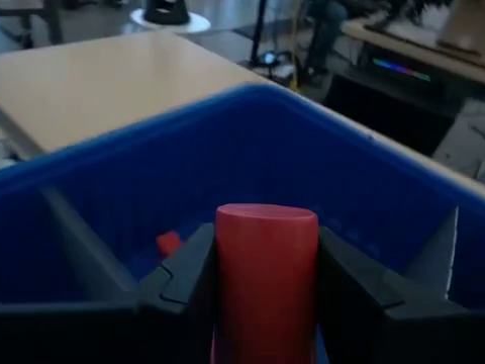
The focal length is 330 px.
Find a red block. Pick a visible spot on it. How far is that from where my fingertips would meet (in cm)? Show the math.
Where the fingertips would meet: at (262, 239), depth ≈ 10.9 cm
Red block: at (266, 263), depth ≈ 8.0 cm
Forward = object depth - fingertip depth = 8.0 - 10.9 = -2.9 cm
Right of the fingertips ≈ -0.2 cm
Down from the fingertips ≈ 0.1 cm
Distance = √(forward² + right² + down²) = √((-2.9)² + (-0.2)² + 0.1²) = 2.9 cm
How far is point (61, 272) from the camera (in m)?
0.37
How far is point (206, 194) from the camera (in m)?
0.51
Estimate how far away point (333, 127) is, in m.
0.43
